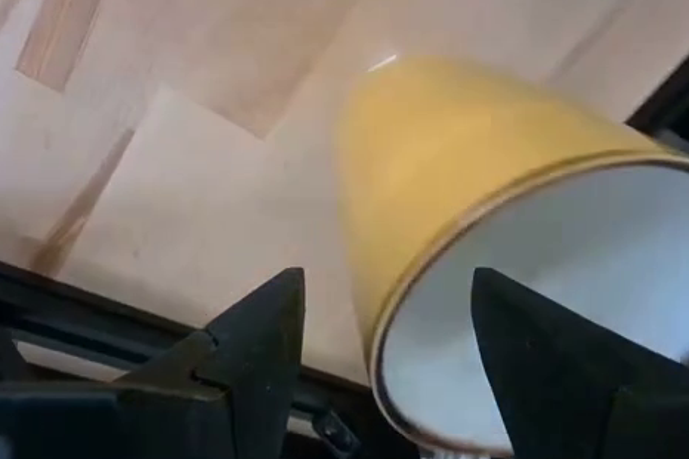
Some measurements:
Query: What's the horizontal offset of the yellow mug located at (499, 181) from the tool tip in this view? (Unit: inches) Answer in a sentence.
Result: The horizontal offset in the image from the tool tip to the yellow mug located at (499, 181) is 0.8 in to the right.
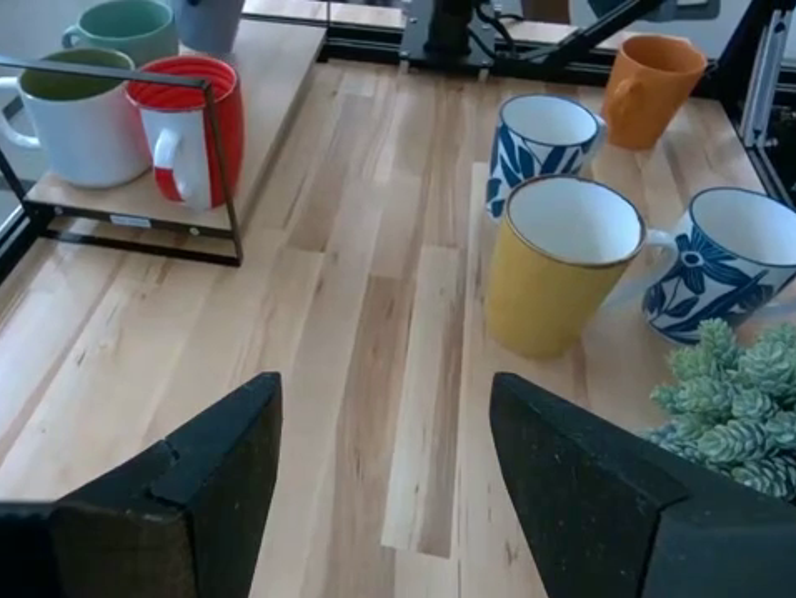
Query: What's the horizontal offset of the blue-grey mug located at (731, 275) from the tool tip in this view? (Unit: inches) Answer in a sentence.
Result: The horizontal offset in the image from the tool tip to the blue-grey mug located at (731, 275) is 10.2 in to the right.
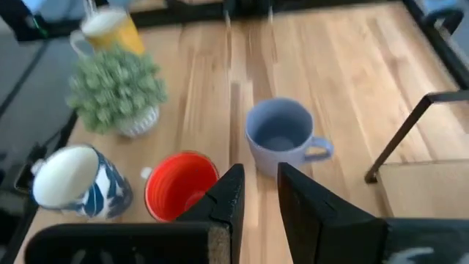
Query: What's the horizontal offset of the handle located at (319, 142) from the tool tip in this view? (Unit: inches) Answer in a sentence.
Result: The horizontal offset in the image from the tool tip to the handle located at (319, 142) is 3.6 in to the right.
